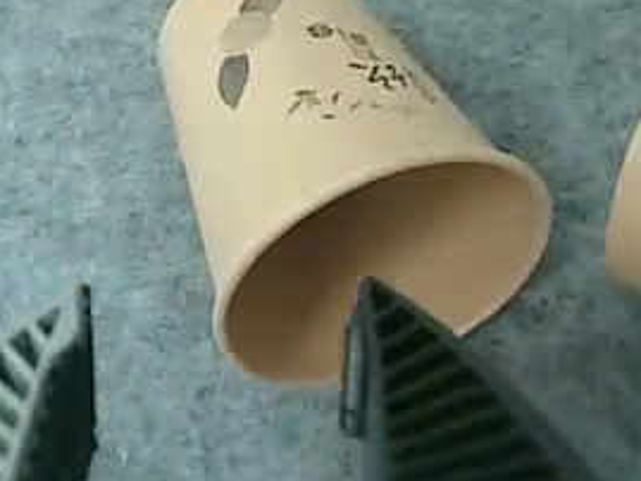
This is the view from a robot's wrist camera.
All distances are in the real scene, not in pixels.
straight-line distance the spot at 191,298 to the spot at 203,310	0.005 metres.
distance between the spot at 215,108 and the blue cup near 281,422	Not in the image.
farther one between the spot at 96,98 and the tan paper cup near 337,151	The spot at 96,98.
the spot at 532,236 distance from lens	0.240 metres.
